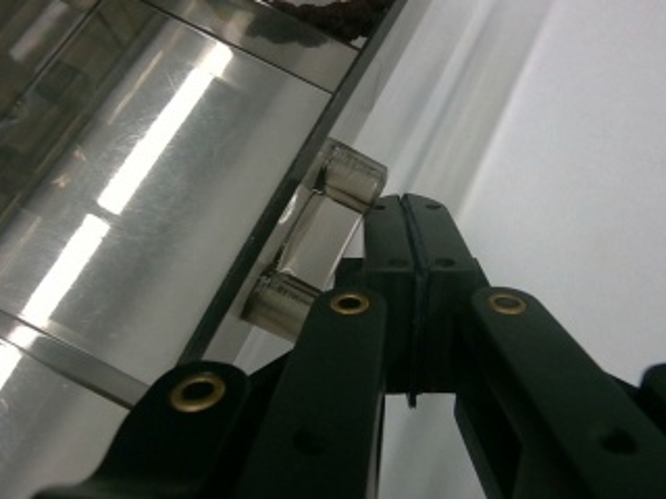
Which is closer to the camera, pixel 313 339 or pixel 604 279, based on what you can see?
pixel 313 339

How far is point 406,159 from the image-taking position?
0.422 ft

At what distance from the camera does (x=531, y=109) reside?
132mm

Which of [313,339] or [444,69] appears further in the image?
[444,69]

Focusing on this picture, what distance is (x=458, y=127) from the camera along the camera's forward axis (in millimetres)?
131

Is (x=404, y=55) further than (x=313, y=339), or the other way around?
(x=404, y=55)

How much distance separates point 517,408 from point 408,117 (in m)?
0.097

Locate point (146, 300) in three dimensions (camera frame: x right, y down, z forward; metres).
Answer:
(-0.047, 0.013, 0.120)

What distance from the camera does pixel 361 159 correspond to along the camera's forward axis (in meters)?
0.077

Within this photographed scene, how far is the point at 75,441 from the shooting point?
11.0 centimetres

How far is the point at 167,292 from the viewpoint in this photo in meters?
0.120

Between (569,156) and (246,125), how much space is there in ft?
0.310

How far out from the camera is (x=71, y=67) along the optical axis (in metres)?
0.124

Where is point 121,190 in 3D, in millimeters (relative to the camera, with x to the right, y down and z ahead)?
(-58, -16, 130)

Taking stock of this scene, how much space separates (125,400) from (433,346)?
7.7cm

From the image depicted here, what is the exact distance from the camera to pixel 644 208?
0.395 feet

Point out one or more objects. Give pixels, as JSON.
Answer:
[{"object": "small clear drawer handle", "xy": [317, 242]}]

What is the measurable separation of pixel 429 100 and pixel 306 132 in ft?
0.125
